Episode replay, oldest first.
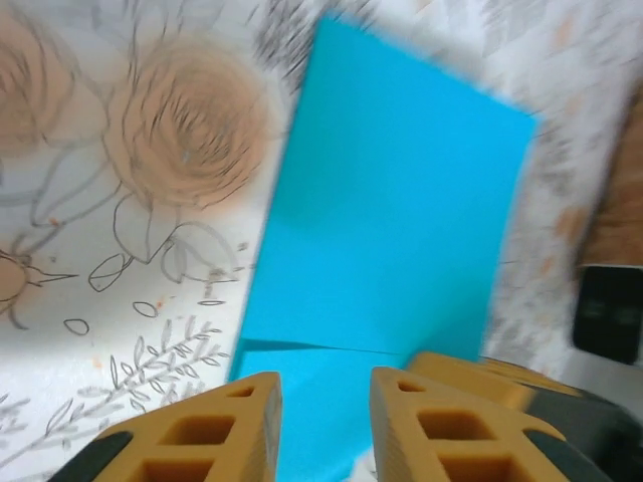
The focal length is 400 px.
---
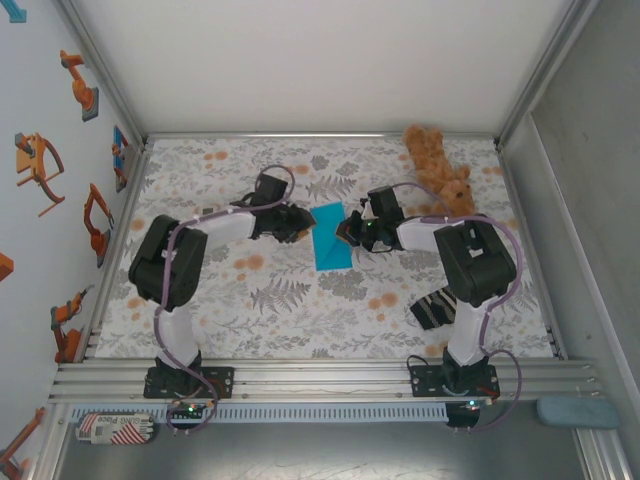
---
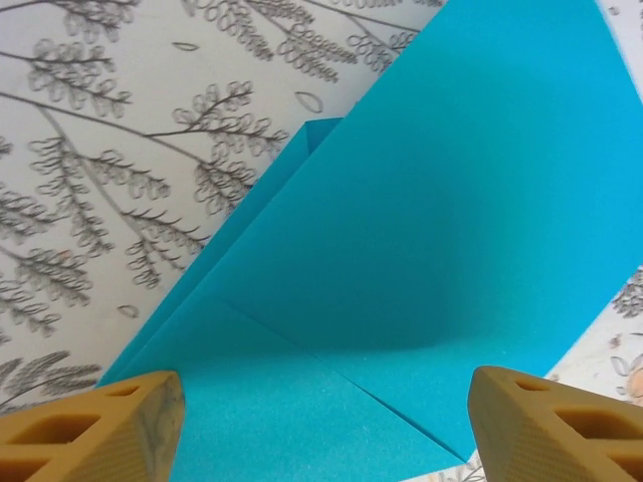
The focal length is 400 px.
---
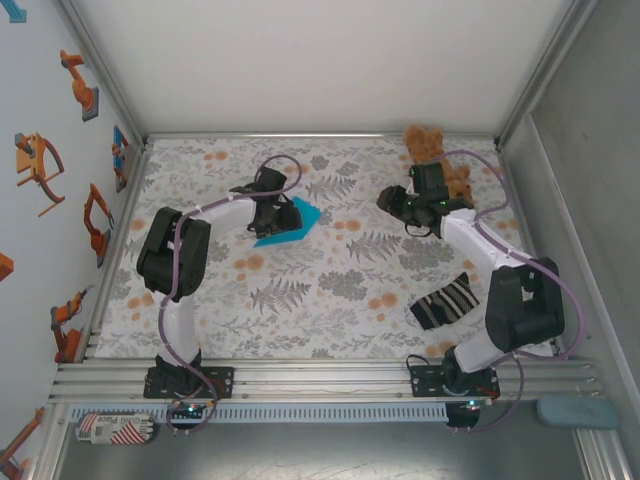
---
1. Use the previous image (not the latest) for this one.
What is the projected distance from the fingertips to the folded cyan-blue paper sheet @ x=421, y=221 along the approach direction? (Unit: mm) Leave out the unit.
23
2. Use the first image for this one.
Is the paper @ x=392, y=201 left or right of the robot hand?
right
